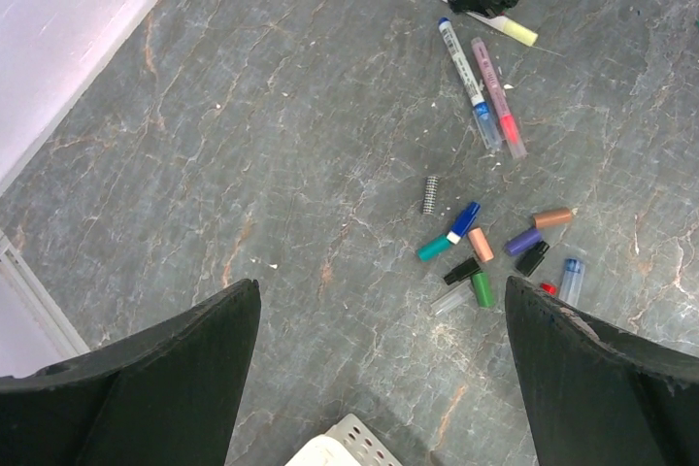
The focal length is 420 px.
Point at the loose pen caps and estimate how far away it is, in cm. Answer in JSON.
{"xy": [480, 242], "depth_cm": 37.6}
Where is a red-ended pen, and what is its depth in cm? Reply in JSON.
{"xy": [497, 97], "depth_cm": 37.5}
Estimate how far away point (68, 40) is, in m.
0.471
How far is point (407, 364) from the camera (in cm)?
39.4
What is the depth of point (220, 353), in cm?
11.2
